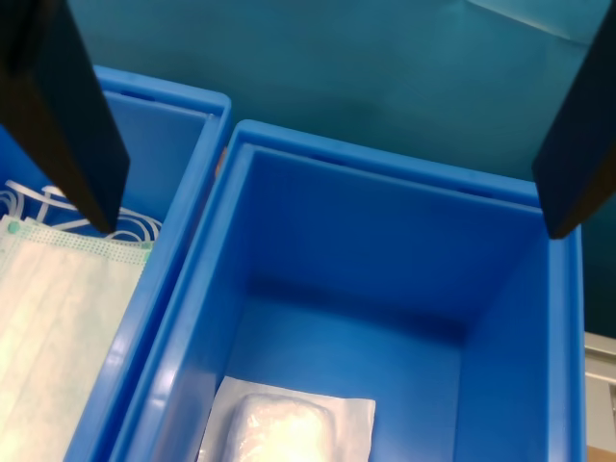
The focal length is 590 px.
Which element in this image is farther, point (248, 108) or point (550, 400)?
point (248, 108)

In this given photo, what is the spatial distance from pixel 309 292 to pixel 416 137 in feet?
0.38

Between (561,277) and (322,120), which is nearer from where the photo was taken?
(561,277)

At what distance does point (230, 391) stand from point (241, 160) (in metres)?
0.14

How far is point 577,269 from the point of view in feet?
0.81

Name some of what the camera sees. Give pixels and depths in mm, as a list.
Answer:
- blue bin (385, 249): 311 mm
- cotton packet (285, 427): 290 mm

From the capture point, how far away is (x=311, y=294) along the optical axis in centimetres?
36.3

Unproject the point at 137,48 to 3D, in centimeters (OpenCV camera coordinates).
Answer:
(-10.5, -11.0, 36.2)

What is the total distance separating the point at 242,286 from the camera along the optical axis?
1.078ft

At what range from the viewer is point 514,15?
0.29 metres

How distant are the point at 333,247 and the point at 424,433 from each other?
0.11 meters

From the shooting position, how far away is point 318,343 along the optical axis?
0.35 meters

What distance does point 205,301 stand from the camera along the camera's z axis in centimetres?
22.5

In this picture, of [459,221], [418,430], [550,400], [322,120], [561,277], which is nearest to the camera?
[550,400]

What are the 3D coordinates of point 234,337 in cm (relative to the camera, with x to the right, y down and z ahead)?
(-4.4, 6.3, 34.5)

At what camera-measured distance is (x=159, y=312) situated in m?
0.22

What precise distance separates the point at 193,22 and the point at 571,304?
0.25 metres

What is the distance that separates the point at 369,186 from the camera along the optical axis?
270 millimetres
